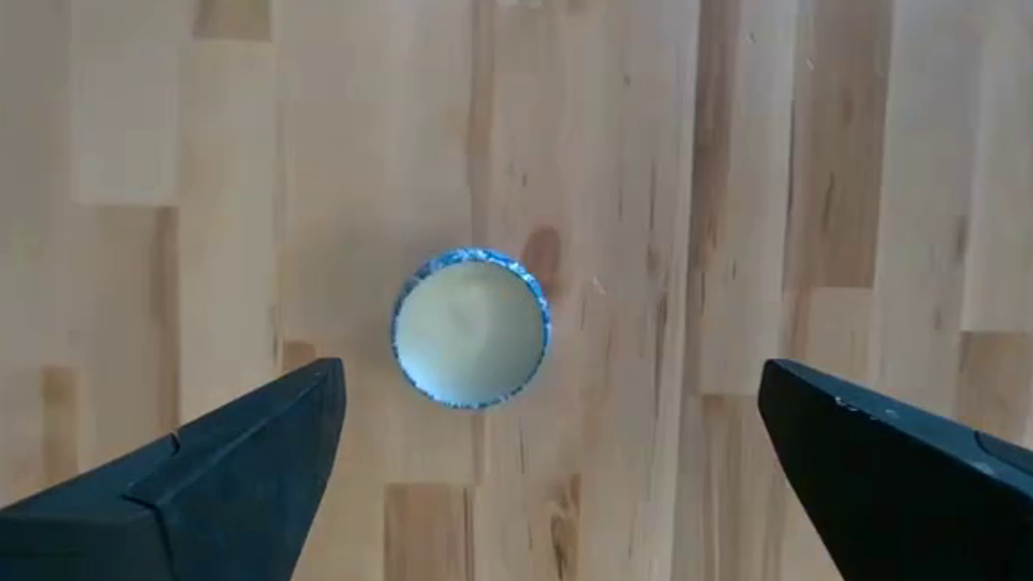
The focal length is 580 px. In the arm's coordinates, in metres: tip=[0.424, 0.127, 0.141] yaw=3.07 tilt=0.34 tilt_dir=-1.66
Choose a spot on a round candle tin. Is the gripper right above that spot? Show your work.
Round candle tin: at (470, 330)
Going straight down, the gripper lands at: (535, 321)
Offset right in the image ≈ -0.025 m
Offset up in the image ≈ -0.004 m
Image right, in the arm's axes = (cos(yaw), sin(yaw)) = (cos(3.07), sin(3.07)) = (-0.997, 0.072)
Image up, in the arm's axes = (-sin(yaw), cos(yaw)) = (-0.072, -0.997)
Move = offset right × image right + offset up × image up = -0.025 × (-0.997, 0.072) + (-0.004) × (-0.072, -0.997) = (0.025, 0.002) m
New position = tip + move = (0.424, 0.127) + (0.025, 0.002) = (0.449, 0.129) m
Distance to move = √(0.025² + 0.002²) = 0.025 m
Lined up (within 0.02 m)? 0.025 ≥ 0.02, so no
